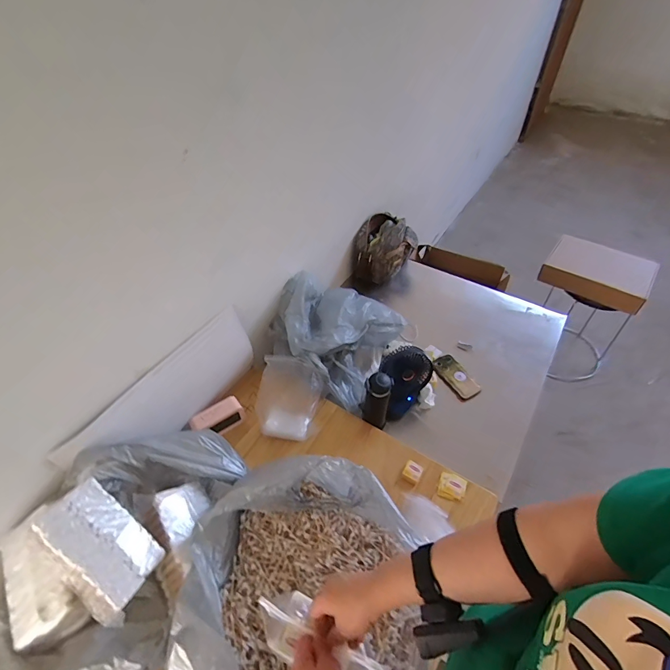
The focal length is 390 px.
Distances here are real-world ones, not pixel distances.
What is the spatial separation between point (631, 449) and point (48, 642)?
199.5 centimetres

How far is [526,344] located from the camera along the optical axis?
152.8cm

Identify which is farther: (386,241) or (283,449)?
(386,241)

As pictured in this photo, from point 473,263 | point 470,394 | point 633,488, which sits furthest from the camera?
point 473,263

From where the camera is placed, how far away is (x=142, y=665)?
605 mm

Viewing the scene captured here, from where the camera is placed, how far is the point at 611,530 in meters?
0.30

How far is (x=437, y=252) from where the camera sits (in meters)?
2.03

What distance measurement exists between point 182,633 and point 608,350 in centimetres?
213.5

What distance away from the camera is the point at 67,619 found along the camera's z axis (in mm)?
652

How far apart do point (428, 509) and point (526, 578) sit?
567 millimetres

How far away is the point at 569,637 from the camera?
0.27 metres

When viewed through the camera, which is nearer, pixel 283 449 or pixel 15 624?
pixel 15 624

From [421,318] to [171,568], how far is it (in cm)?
125.0

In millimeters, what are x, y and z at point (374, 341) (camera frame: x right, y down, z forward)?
(141, 23, 1374)

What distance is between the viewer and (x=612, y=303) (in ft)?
5.20

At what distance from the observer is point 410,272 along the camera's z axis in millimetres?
1759

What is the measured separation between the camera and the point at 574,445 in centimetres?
166.3

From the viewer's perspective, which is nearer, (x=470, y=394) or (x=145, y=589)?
(x=145, y=589)

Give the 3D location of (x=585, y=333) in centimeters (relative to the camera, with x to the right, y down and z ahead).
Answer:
(137.4, -0.8, 211.7)

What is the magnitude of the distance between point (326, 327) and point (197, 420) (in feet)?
1.49

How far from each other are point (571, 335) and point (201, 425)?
203.6 centimetres

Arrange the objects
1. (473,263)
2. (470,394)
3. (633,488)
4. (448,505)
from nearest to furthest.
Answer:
(633,488)
(448,505)
(470,394)
(473,263)

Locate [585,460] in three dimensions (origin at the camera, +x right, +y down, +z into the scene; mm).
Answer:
(1050, 524, 1614)
